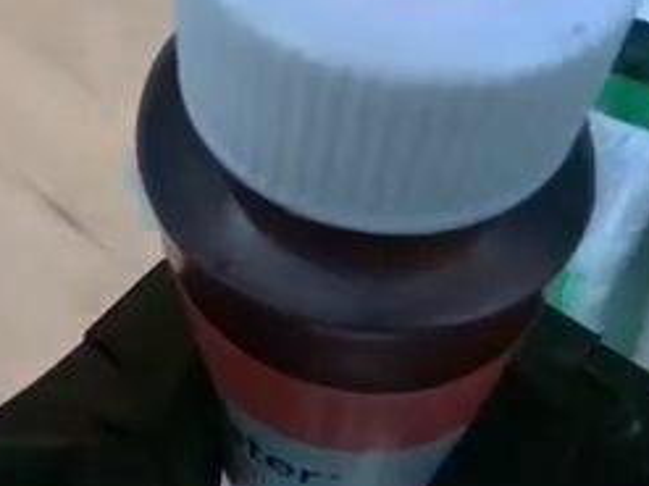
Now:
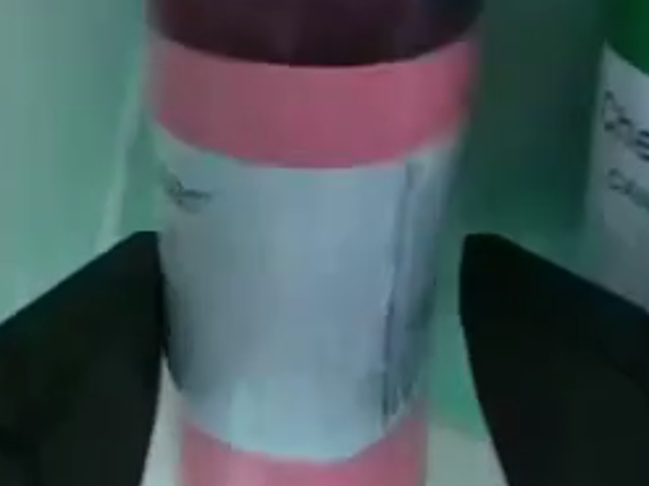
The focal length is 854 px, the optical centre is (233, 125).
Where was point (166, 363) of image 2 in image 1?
on the gripper
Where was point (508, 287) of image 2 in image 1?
on the gripper
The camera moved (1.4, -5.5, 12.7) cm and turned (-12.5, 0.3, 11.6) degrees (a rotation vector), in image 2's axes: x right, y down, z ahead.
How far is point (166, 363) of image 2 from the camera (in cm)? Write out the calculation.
Match in image 1: it moves with the camera, so can't triangulate
Estimated depth ~ 10.2 cm
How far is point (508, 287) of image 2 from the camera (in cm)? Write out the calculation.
Match in image 1: it moves with the camera, so can't triangulate
Estimated depth ~ 9.1 cm
